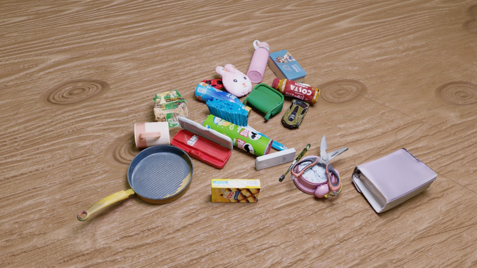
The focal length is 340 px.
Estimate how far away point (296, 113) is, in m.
1.223
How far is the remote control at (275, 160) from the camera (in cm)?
109.7
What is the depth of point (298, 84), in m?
1.295
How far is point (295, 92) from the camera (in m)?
1.234
